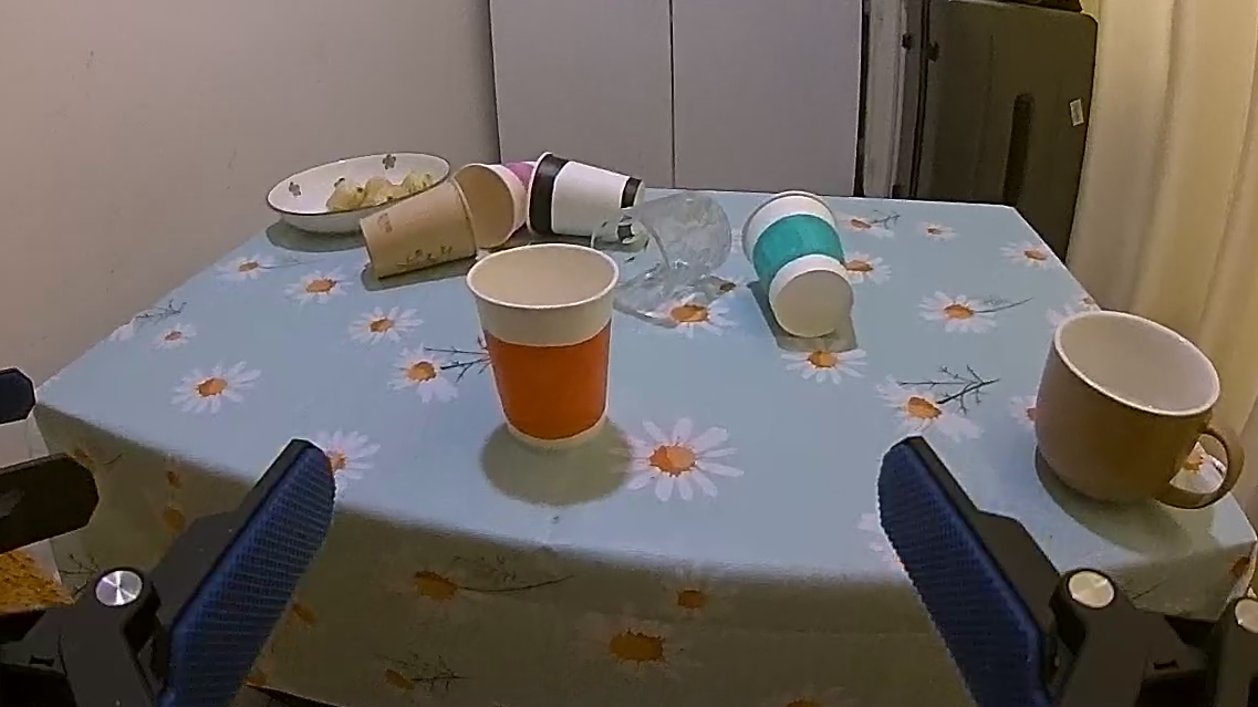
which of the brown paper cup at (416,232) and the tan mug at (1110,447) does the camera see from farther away the brown paper cup
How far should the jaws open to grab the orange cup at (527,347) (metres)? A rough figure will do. around 0.06 m
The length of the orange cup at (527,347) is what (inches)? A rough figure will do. around 4 in
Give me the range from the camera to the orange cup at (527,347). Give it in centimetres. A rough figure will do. around 32 cm
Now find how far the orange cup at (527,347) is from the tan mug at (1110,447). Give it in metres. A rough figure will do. around 0.28 m
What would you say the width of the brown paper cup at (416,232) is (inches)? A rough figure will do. around 2 in
